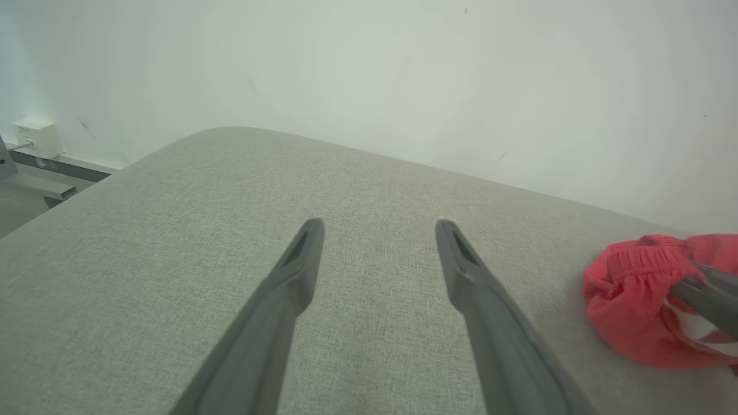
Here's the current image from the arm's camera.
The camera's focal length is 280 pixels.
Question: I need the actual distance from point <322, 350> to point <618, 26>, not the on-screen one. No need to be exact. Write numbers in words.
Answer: Seventy-four centimetres

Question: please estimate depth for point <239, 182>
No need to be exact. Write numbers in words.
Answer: Thirty-one centimetres

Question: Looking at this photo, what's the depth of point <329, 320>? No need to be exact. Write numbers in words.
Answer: Twenty centimetres

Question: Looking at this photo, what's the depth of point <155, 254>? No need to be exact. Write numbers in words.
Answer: Twenty-two centimetres

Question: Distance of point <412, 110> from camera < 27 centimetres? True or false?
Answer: False

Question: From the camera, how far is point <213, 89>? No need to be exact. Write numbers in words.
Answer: Sixty-two centimetres

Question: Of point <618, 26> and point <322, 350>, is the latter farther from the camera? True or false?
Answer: False

